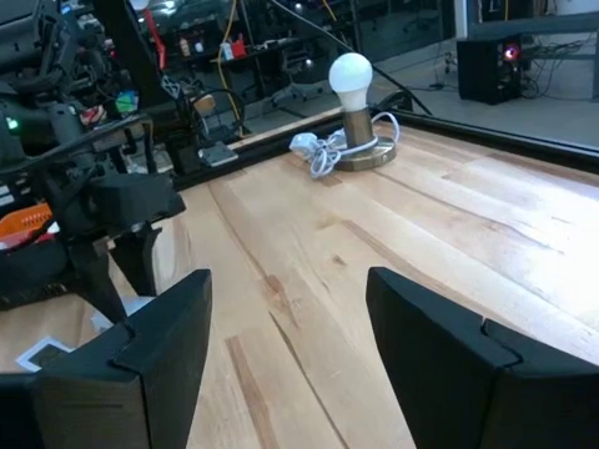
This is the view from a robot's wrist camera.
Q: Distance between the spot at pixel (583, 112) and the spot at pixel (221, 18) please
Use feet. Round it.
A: 10
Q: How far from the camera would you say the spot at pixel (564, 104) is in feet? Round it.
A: 10
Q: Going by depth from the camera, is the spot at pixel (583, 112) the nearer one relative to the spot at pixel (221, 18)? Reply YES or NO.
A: YES
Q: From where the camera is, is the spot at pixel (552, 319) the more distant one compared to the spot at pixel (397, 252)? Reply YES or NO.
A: NO
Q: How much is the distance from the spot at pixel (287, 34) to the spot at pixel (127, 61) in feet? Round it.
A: 12
